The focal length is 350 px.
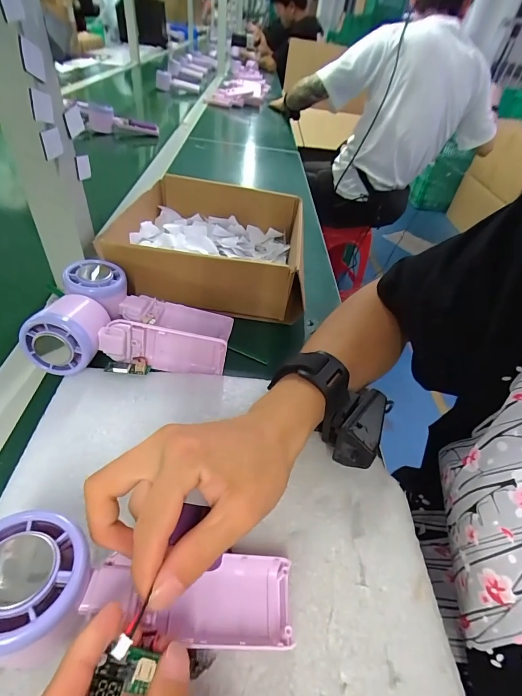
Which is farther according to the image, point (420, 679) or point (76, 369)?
point (76, 369)

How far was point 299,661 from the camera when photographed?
18.9 centimetres

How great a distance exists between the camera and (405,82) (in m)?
1.08

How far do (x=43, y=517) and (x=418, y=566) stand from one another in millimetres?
227

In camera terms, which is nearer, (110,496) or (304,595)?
(110,496)

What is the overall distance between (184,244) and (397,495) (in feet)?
1.23

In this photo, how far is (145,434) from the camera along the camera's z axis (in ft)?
0.90

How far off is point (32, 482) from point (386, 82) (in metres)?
1.36

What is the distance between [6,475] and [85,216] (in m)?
0.26

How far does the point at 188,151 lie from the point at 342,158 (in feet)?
1.90

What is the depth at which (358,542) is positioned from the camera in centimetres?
23.5

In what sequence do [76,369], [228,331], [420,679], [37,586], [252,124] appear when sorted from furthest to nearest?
[252,124] → [228,331] → [76,369] → [420,679] → [37,586]

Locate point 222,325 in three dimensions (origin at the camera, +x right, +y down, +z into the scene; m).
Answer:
(-0.042, -0.024, 0.375)

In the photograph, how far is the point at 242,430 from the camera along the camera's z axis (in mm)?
217

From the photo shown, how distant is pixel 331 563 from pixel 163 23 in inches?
110.76

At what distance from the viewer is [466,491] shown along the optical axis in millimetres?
221

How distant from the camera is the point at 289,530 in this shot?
23.7 centimetres

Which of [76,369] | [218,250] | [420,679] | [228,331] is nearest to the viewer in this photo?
[420,679]

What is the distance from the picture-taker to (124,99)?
1787 mm

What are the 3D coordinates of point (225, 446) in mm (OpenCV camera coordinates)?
(-20, 54, 191)

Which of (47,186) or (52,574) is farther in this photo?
(47,186)

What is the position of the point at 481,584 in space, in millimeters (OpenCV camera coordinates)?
(130, 139, 204)

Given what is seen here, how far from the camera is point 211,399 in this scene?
0.30 metres
